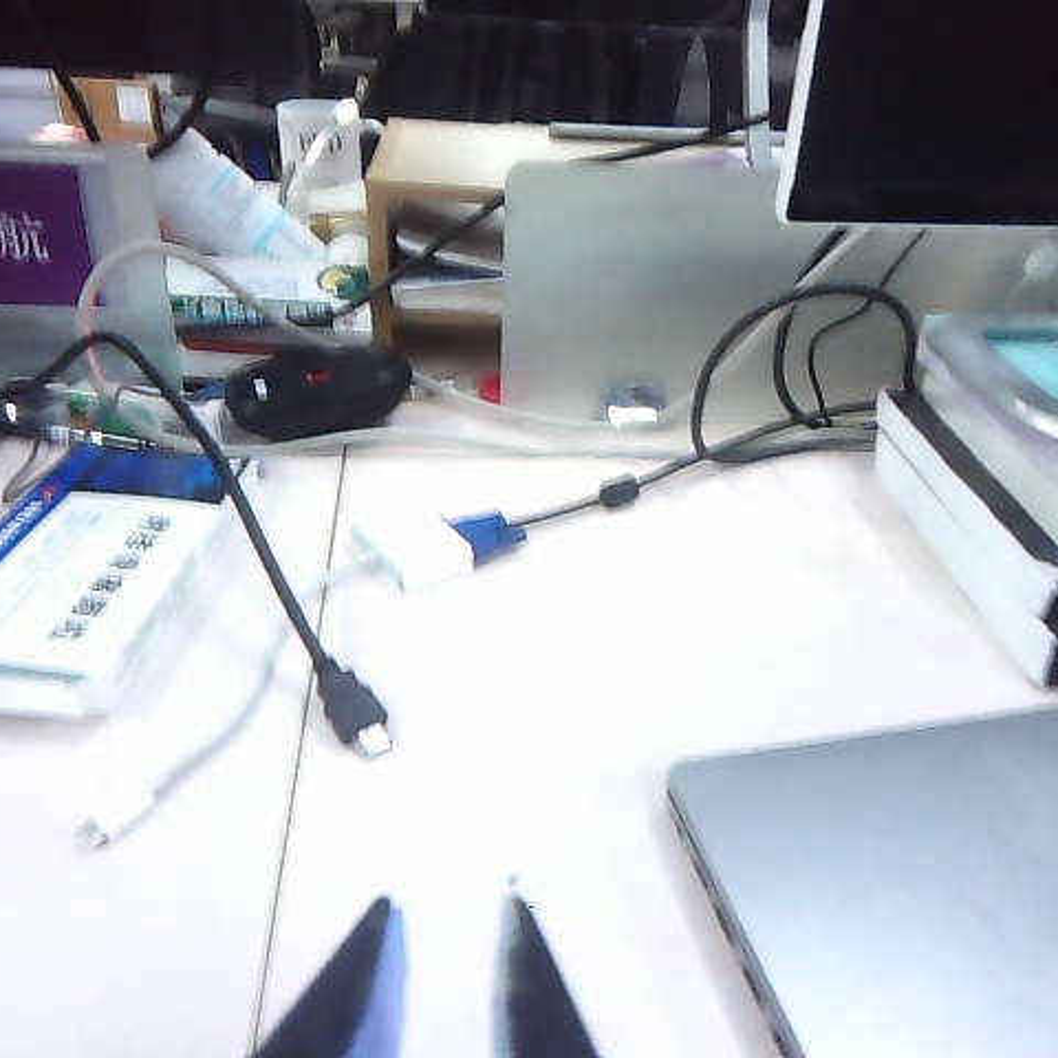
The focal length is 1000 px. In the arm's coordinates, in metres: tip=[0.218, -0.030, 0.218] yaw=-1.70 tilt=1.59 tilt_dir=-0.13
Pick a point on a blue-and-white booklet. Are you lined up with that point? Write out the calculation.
Blue-and-white booklet: pixel (45, 583)
Spot straight below the gripper: below the image
Gap right in the image ≈ -0.201 m
Gap up in the image ≈ 0.292 m
Image right, in the arm's axes = (cos(yaw), sin(yaw)) = (cos(-1.70), sin(-1.70)) = (-0.129, -0.992)
Image up, in the arm's axes = (-sin(yaw), cos(yaw)) = (0.992, -0.129)
Move = gap right * image right + gap up * image up = -0.201 * (-0.129, -0.992) + 0.292 * (0.992, -0.129) = (0.316, 0.162) m
Goal = tip + move = (0.218, -0.030) + (0.316, 0.162) = (0.534, 0.132) m
Length of the move = sqrt(0.316^2 + 0.162^2) = 0.355 m
Lined up (within 0.02 m)? 0.355 >= 0.02, so no
